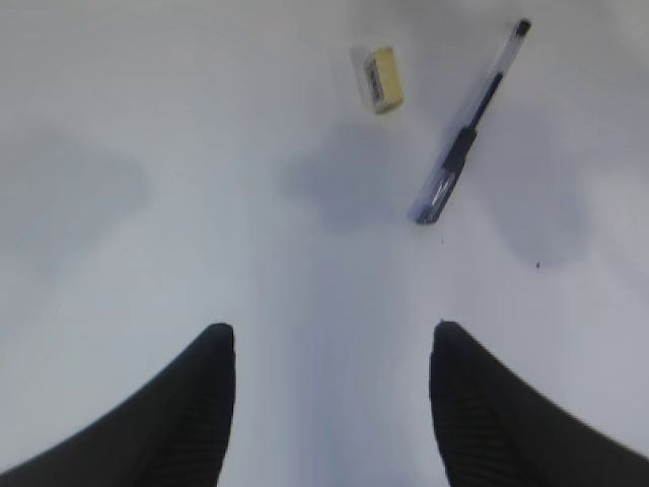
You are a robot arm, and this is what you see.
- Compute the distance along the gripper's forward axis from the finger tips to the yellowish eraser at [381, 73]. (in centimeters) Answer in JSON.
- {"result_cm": 20}
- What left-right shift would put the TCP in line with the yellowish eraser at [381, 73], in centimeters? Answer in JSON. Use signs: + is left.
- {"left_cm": -3}
